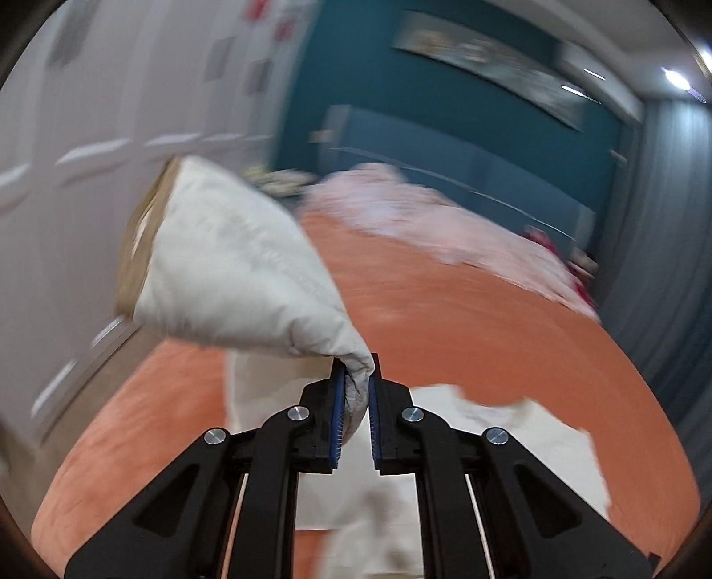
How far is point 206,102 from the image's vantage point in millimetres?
946

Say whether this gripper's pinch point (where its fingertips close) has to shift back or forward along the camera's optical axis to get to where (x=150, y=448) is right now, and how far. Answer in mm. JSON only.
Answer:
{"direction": "forward", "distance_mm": 115}

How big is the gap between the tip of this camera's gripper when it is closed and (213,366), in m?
0.367

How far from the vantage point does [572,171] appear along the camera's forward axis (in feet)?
4.614

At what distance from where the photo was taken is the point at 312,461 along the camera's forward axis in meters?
0.065

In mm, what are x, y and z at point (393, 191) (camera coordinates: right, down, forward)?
(194, -551, 1387)

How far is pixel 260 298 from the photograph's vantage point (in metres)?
0.087

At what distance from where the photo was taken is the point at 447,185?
1.580 metres

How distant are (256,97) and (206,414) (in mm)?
1729

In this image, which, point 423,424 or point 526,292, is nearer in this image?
point 423,424

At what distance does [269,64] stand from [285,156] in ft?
2.257

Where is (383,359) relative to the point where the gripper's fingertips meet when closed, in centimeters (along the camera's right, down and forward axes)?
(5.5, 9.1, 42.3)

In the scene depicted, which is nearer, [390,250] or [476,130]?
[390,250]

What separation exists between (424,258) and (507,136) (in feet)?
3.748

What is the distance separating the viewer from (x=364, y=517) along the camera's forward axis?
24.7 cm

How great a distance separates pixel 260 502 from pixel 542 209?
2.062m

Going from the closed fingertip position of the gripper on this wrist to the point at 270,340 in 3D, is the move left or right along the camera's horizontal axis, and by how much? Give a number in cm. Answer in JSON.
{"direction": "left", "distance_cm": 2.8}

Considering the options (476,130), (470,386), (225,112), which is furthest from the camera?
(476,130)

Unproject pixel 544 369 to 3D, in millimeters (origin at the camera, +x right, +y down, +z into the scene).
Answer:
(551, 214, 668)

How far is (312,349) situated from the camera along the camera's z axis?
0.093m

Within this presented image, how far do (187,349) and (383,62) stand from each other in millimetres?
1929

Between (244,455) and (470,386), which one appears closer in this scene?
(244,455)

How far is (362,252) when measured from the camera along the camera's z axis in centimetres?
103.9

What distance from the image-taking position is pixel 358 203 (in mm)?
1341

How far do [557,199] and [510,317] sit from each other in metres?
1.262

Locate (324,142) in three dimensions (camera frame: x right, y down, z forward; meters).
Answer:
(-0.201, -0.987, 1.600)

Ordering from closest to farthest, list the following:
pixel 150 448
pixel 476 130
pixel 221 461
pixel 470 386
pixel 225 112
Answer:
pixel 221 461 → pixel 150 448 → pixel 470 386 → pixel 225 112 → pixel 476 130
